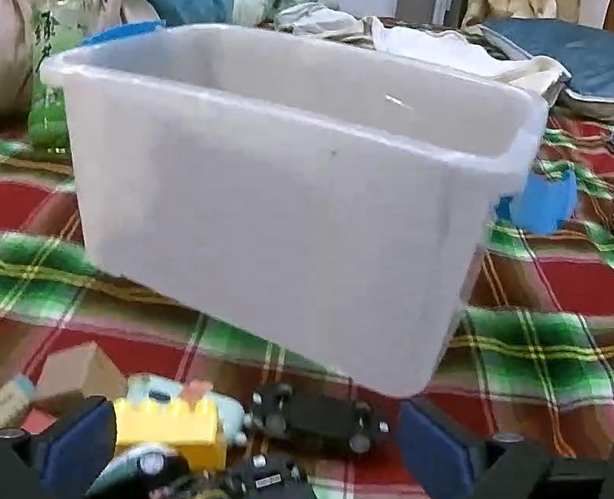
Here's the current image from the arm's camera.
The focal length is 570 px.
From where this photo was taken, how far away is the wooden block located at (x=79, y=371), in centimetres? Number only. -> 22
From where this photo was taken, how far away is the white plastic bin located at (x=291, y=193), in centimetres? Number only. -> 26
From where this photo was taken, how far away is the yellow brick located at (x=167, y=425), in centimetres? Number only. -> 21
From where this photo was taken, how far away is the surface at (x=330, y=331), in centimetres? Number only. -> 29
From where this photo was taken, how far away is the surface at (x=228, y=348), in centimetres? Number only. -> 30
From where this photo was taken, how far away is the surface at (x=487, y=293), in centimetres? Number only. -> 39
